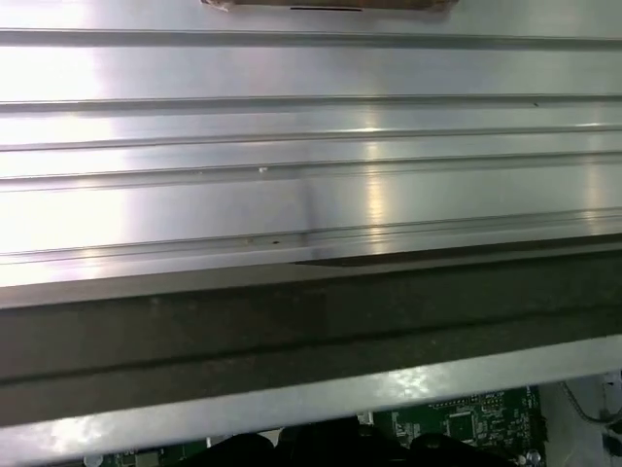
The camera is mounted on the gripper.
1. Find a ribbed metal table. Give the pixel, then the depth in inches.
(311, 146), 9.3in
